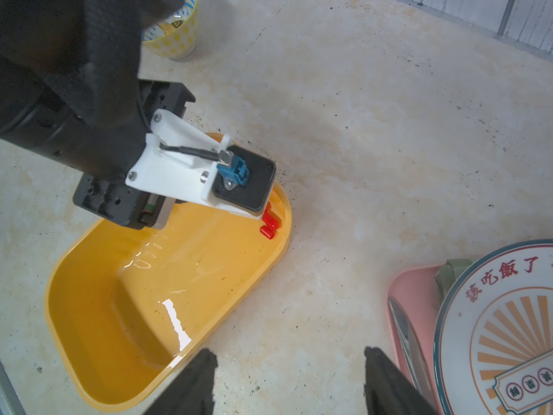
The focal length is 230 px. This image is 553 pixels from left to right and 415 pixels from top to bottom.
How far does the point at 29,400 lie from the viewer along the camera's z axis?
283mm

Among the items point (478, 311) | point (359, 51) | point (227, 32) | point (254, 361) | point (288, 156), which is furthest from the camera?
point (227, 32)

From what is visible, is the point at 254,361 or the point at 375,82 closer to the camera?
the point at 254,361

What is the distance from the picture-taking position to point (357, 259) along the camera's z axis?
0.823 ft

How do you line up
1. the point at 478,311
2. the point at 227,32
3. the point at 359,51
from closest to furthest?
the point at 478,311 < the point at 359,51 < the point at 227,32

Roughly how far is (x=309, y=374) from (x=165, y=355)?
16.0cm

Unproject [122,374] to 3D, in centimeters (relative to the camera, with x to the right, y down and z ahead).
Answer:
(-15.2, 15.5, 23.3)

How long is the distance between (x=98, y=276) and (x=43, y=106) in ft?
0.753

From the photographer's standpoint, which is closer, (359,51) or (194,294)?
(194,294)

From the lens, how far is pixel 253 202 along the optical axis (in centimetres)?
15.1

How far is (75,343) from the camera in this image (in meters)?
0.227

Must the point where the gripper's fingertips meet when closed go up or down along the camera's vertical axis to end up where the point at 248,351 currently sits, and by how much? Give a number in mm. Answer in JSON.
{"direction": "down", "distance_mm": 89}

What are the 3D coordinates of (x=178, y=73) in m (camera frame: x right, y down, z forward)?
(-0.156, -0.199, 0.396)

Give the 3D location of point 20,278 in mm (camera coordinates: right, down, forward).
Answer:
(-350, 91, 338)

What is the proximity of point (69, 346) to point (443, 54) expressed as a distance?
53.1 centimetres

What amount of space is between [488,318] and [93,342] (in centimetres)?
38.0

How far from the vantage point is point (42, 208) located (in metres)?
0.368

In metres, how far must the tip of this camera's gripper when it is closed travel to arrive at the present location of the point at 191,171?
0.116

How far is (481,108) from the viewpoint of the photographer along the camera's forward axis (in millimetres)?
279

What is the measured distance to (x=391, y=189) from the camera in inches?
10.55

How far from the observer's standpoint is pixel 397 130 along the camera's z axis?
0.290m

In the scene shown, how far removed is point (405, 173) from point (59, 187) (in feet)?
1.609

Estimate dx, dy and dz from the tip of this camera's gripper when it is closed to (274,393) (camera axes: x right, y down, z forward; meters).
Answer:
(-0.008, 0.121, 0.136)

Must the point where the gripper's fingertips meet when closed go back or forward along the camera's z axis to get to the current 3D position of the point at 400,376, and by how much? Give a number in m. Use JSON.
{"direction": "back", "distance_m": 0.020}

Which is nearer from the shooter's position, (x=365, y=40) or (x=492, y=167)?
(x=492, y=167)

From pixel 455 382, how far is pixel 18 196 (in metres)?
0.602

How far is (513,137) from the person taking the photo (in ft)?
0.851
